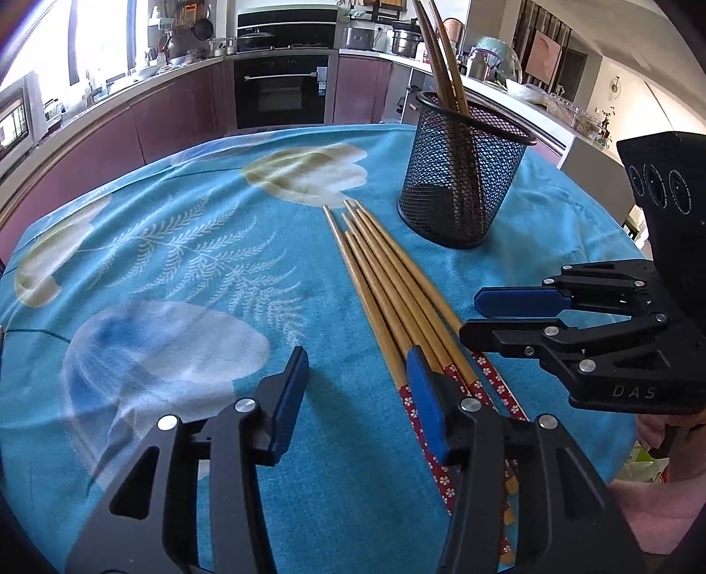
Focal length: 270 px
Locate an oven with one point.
282,88
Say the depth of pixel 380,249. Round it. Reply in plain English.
The camera is separated from pixel 380,249 by 18 cm.
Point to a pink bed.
I can't find the pink bed in this picture.
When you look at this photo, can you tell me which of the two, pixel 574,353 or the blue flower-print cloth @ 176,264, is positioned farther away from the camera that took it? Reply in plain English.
In terms of distance to the camera, between pixel 574,353 and the blue flower-print cloth @ 176,264 the larger belongs to the blue flower-print cloth @ 176,264.
